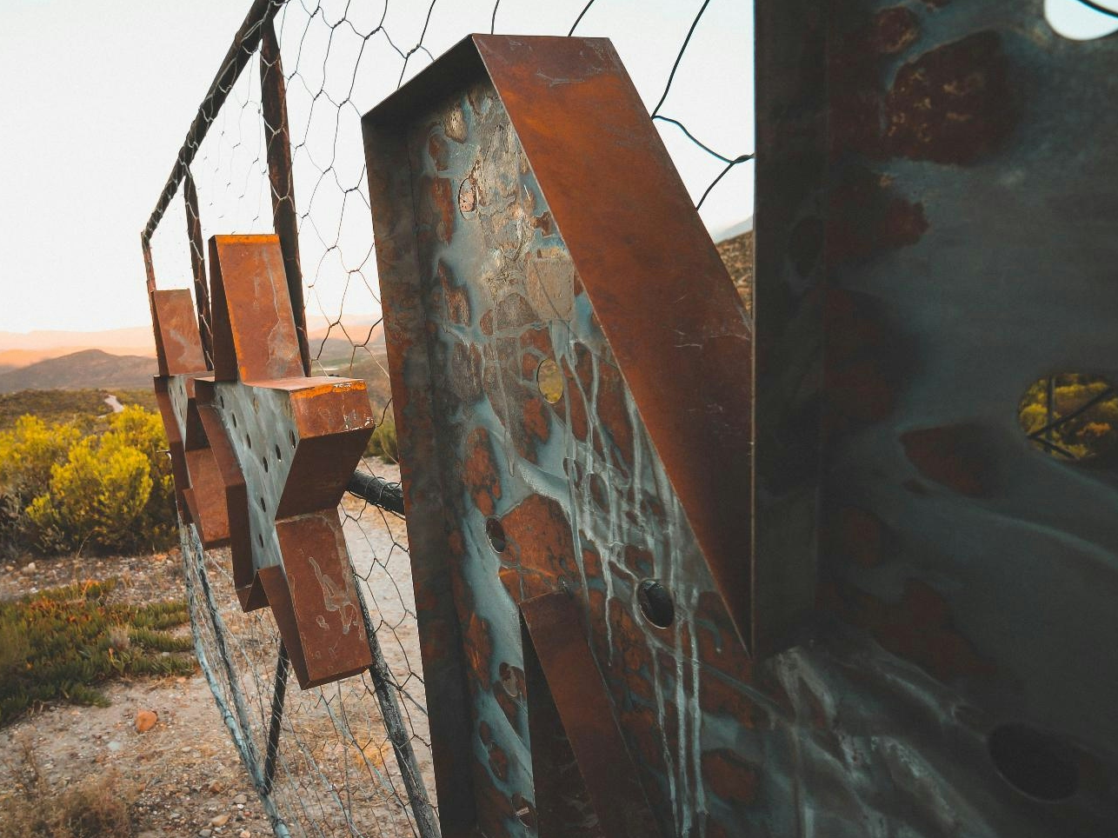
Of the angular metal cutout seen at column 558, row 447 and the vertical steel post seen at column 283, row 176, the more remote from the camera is the vertical steel post.
